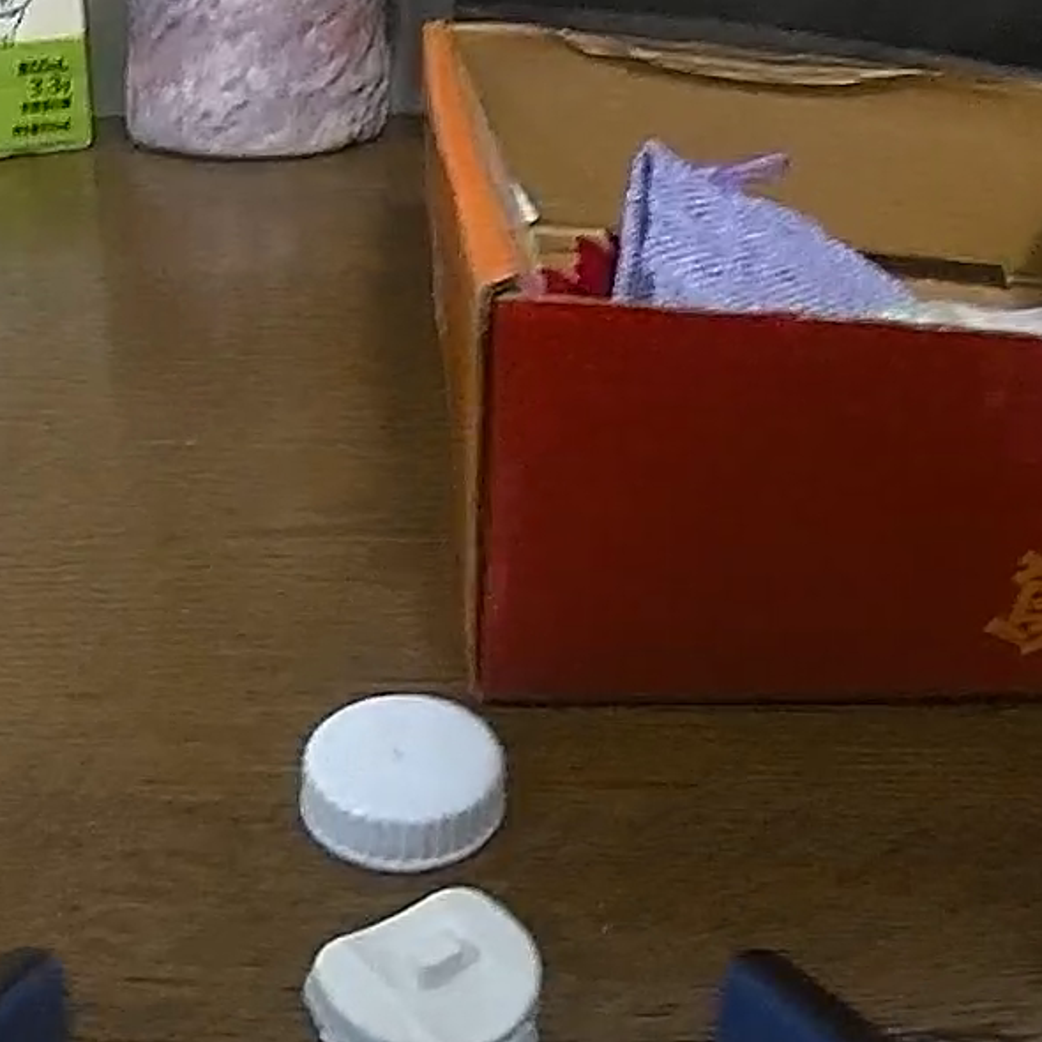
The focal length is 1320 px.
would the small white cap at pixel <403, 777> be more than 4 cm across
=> no
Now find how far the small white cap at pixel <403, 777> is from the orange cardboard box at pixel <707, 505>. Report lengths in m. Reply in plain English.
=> Measured in 3D, the distance from the orange cardboard box at pixel <707, 505> to the small white cap at pixel <403, 777> is 0.060 m.
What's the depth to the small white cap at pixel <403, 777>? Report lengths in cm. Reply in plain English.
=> The range from the camera to the small white cap at pixel <403, 777> is 19.0 cm.
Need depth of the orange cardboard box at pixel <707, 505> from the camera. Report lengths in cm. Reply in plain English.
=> From the viewpoint of this photo, the orange cardboard box at pixel <707, 505> is 19.2 cm away.
